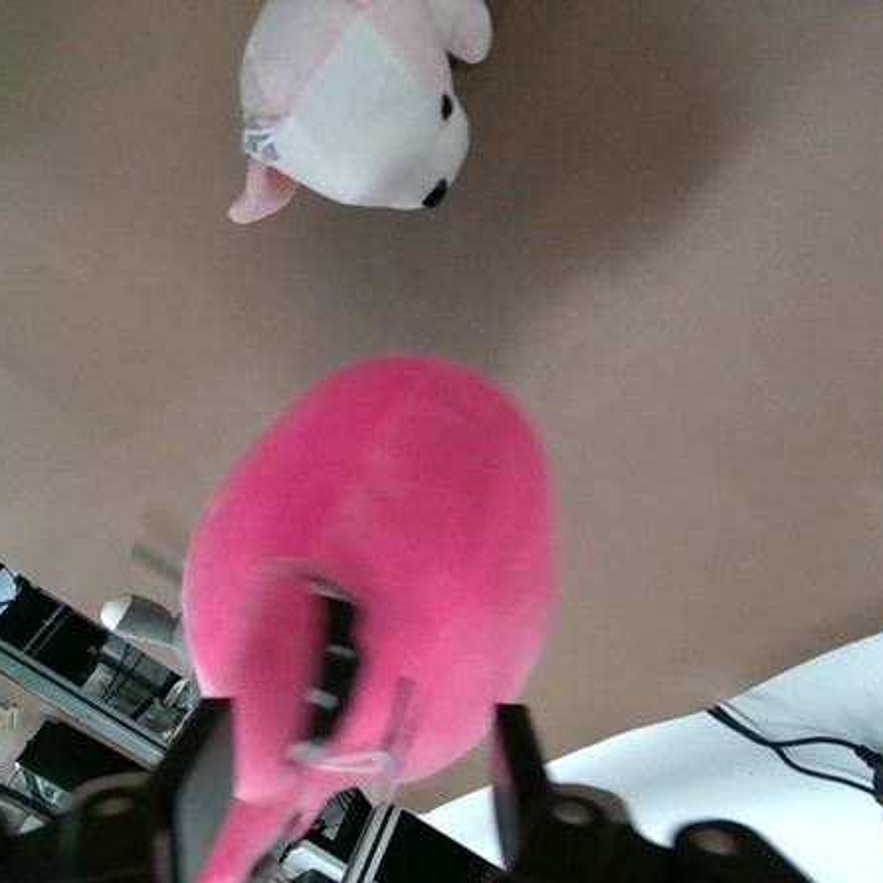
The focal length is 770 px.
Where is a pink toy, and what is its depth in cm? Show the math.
Position in the image: (349, 99)
Endpoints: (244, 111), (462, 111)
Size in the image = 462 - 244 = 218 px
Actual size ≈ 9.4 cm
Depth = focal length · actual size / size in the image = 770 · 9.4 / 218 = 33.2 cm
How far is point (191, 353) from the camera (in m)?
0.709
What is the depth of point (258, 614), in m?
0.221
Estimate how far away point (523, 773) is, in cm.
13.2
